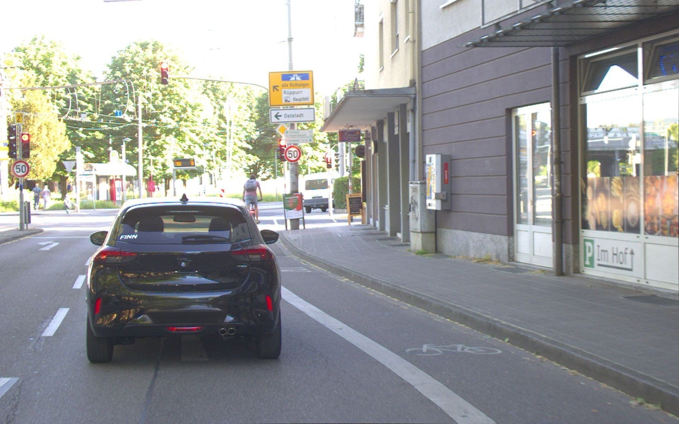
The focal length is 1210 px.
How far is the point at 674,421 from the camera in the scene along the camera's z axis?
26.5 feet

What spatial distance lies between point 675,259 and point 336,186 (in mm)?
55050

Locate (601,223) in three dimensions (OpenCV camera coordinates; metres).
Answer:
(3.53, 0.20, 16.18)

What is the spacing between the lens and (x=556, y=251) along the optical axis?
1789 centimetres

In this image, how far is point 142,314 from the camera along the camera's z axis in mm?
9835

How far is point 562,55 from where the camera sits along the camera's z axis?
1718 centimetres

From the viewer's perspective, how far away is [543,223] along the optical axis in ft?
60.2

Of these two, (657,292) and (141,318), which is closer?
(141,318)

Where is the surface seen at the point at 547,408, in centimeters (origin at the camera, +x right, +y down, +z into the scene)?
(148, 140, 851)

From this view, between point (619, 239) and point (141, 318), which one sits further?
point (619, 239)

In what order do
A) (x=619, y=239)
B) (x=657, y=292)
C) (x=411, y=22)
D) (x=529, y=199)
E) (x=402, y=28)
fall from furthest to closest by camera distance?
(x=402, y=28), (x=411, y=22), (x=529, y=199), (x=619, y=239), (x=657, y=292)

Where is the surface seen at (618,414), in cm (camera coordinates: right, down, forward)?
(193, 141, 831)

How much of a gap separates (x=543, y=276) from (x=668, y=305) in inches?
154

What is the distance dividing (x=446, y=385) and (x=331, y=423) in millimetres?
1854

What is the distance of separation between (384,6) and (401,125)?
6198 mm

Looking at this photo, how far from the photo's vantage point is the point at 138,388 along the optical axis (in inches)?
368

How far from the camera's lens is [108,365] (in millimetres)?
9926

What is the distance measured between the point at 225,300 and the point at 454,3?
13.9m

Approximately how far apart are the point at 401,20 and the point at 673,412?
22.7 m

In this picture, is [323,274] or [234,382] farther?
[323,274]

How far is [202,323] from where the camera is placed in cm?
980

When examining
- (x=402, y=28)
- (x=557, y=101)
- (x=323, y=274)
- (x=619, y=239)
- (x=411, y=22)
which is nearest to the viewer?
(x=619, y=239)

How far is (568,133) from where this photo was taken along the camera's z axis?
16710 millimetres
